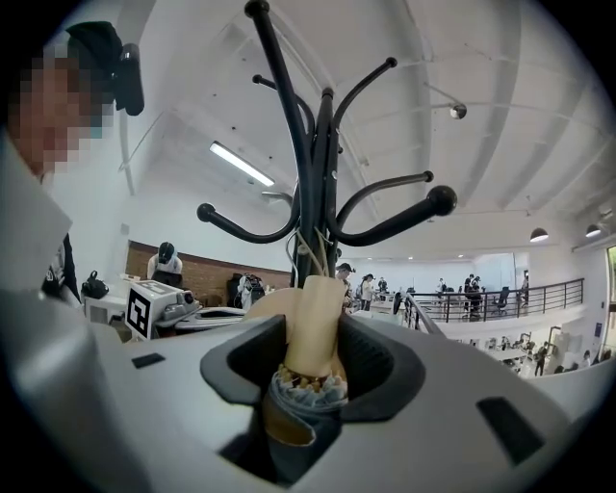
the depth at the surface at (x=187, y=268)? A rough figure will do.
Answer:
2.48 meters
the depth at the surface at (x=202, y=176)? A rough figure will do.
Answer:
2.66 meters
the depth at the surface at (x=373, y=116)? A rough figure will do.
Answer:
1.59 meters
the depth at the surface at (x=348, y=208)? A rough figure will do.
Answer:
0.18 meters
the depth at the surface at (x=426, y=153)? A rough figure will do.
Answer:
1.93 meters
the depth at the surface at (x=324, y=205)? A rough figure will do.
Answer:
0.16 meters
